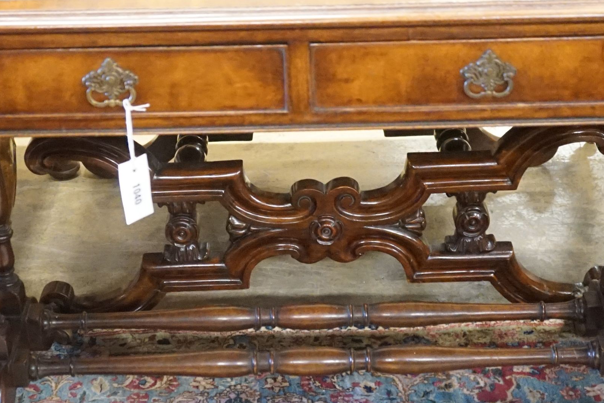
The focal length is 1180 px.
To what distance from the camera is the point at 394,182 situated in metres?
2.48

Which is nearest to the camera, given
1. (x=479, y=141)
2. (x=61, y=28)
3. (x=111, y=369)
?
(x=61, y=28)

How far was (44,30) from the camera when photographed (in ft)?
5.74

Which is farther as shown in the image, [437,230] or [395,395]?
[437,230]

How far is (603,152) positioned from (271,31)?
41.0 inches

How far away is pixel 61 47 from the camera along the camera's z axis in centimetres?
178

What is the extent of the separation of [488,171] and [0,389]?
1073 mm

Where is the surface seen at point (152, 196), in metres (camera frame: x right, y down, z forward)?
(-0.30, -0.01, 2.37)

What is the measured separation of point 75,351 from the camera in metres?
2.75

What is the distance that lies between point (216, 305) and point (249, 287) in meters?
0.10

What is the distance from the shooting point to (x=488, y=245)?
2651mm

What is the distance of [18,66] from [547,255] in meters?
1.71

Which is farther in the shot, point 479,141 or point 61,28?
point 479,141

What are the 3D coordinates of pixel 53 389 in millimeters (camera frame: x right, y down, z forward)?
(-558, 422, 2622)

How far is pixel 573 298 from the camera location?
260 centimetres

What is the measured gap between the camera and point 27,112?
71.8 inches

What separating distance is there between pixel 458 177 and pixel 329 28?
758 millimetres

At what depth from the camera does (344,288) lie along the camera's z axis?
3010mm

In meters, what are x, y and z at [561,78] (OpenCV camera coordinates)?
(0.39, -0.19, 1.81)

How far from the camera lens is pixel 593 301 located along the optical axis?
2.52 metres

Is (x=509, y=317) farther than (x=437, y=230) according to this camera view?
No

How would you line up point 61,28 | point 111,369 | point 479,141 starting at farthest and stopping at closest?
point 479,141
point 111,369
point 61,28

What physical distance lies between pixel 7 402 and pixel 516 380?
1111 mm
